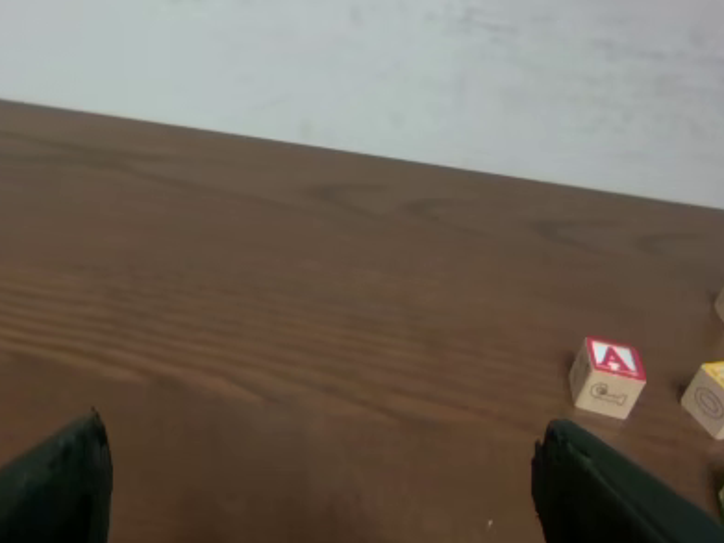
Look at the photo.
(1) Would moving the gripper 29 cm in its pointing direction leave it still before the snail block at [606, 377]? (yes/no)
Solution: No.
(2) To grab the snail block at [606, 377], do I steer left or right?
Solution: Should be right.
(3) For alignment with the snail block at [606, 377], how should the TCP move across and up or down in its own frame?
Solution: Move 15.4 cm right and 14.0 cm down.
